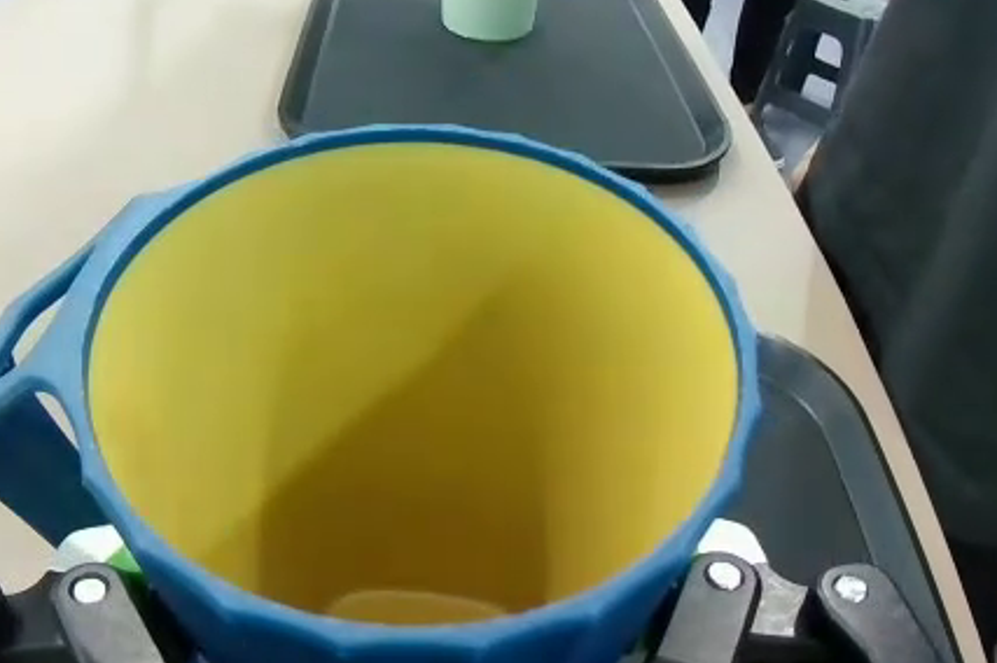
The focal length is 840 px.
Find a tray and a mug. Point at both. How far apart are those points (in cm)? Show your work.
Tray: at (603, 85), depth ~ 53.2 cm
Mug: at (407, 388), depth ~ 15.2 cm
Gap across the image ~ 18.4 cm
Depth gap = 53.2 - 15.2 = 38.0 cm
Total distance = sqrt(gap across the image**2 + depth gap**2) = sqrt(18.4**2 + 38.0**2) = 42.2 cm
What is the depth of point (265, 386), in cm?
13.9
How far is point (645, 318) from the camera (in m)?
0.121
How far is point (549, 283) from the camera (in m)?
0.133
